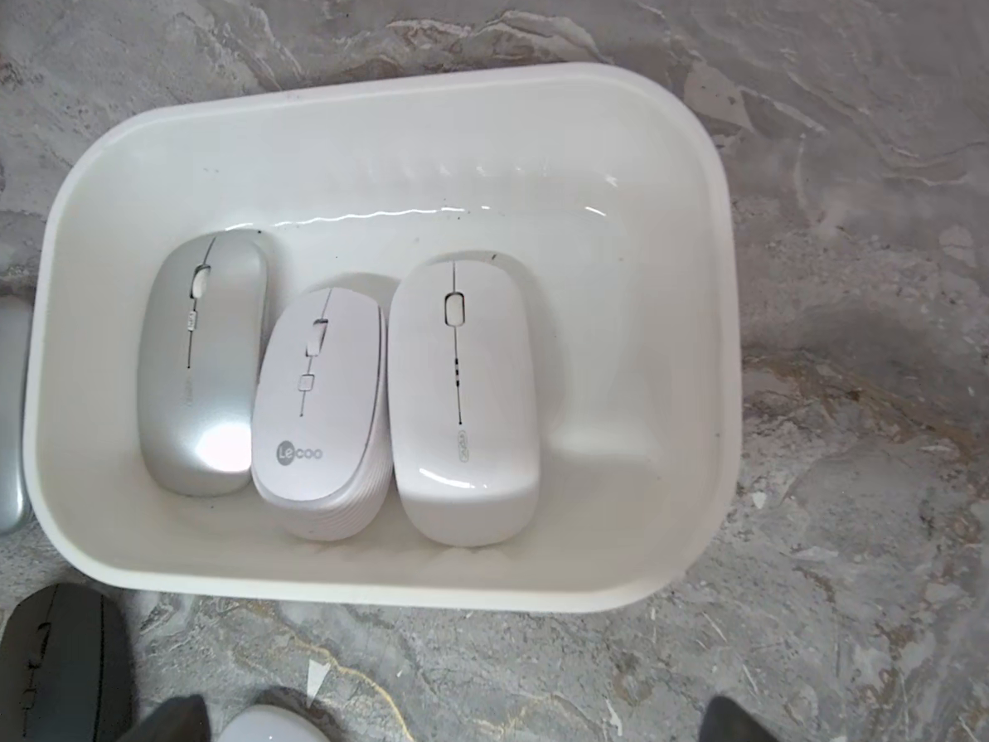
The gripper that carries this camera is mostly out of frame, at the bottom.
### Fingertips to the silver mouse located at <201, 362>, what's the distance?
8 in.

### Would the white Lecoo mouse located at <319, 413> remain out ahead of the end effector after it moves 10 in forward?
No.

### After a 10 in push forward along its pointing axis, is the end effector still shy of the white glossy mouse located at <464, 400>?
No.

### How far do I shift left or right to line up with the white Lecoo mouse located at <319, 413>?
Left by 2 in.

